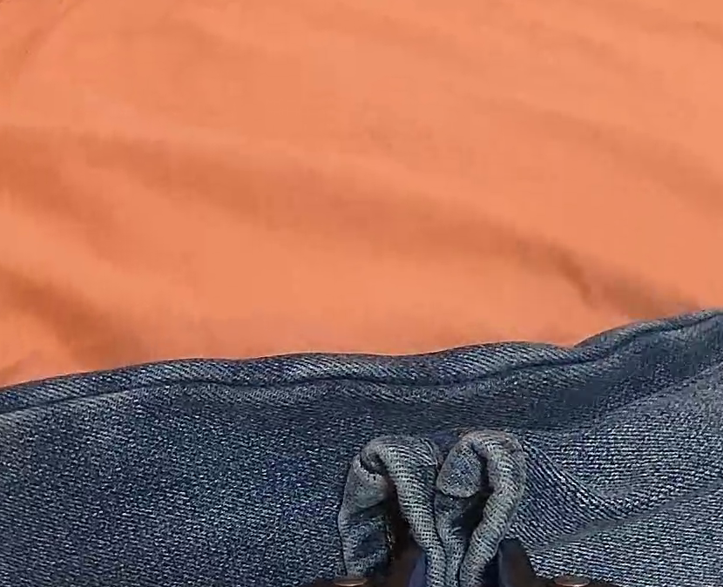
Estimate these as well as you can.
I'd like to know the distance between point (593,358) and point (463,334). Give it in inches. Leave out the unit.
1.8
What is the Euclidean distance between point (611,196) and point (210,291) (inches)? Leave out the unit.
5.9
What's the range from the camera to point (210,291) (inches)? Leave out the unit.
7.9
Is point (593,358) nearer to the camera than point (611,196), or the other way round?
point (593,358)
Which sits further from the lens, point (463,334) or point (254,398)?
point (463,334)
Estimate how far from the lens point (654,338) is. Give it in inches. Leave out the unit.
6.2
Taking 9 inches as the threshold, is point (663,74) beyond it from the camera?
yep
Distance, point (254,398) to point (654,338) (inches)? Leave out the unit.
4.0
